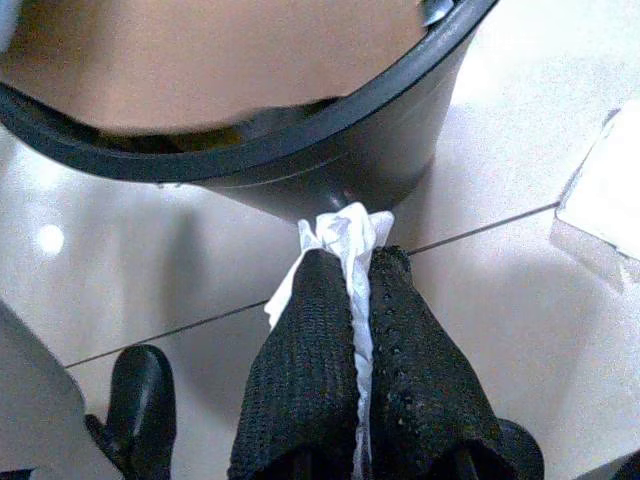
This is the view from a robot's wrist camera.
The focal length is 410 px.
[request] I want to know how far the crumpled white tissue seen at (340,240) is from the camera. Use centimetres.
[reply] 9.4 centimetres
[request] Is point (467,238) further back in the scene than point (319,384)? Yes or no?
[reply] yes
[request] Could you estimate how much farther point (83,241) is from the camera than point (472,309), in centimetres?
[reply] 11.8 centimetres
